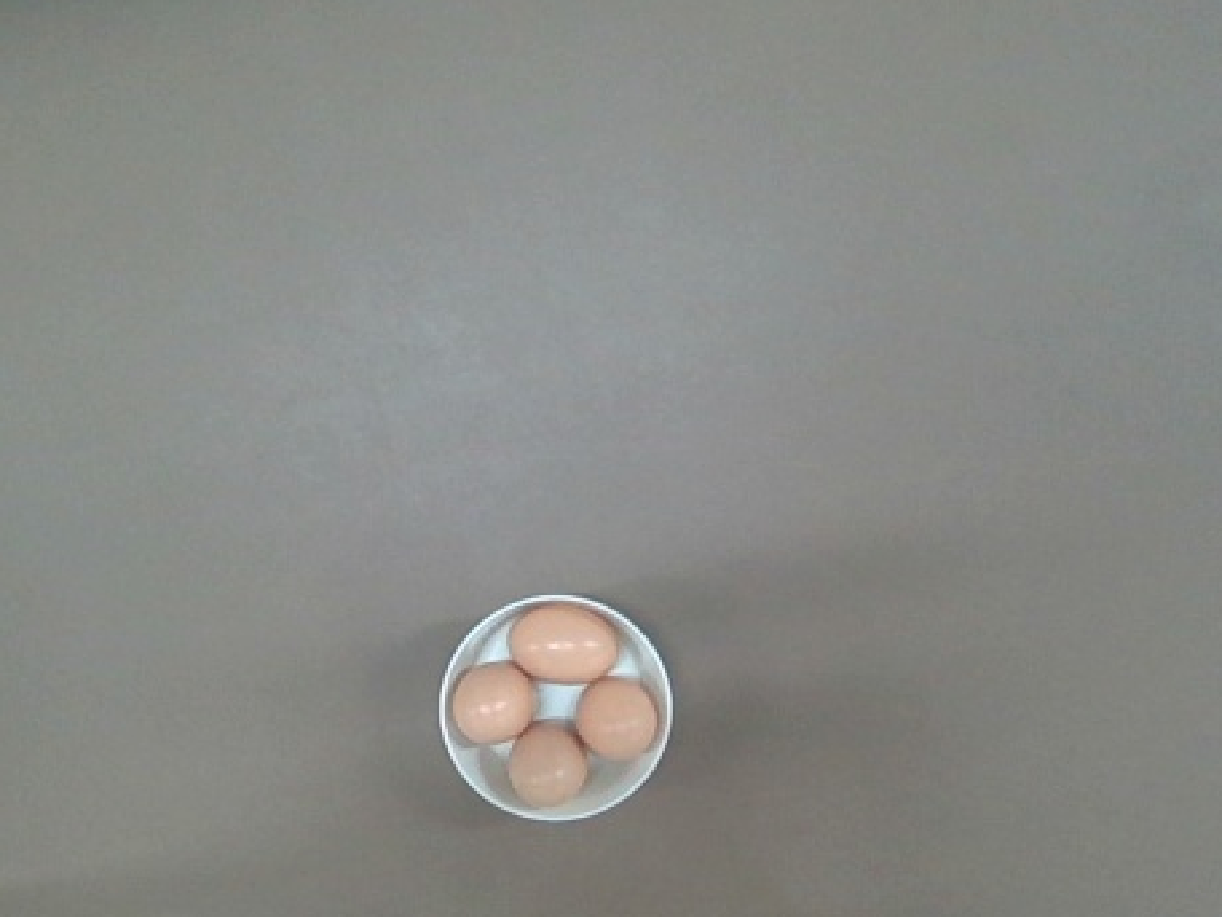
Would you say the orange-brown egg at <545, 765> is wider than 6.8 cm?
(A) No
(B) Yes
(A)
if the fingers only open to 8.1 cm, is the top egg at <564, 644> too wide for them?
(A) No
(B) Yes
(A)
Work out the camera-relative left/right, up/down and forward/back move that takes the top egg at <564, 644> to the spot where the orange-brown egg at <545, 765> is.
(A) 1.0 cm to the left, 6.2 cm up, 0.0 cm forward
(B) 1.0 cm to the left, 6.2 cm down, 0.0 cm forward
(B)
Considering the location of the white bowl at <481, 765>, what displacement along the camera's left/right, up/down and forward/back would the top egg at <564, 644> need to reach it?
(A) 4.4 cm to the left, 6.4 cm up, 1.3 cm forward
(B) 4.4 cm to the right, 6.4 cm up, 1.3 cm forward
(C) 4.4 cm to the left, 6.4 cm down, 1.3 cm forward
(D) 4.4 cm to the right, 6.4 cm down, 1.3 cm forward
(C)
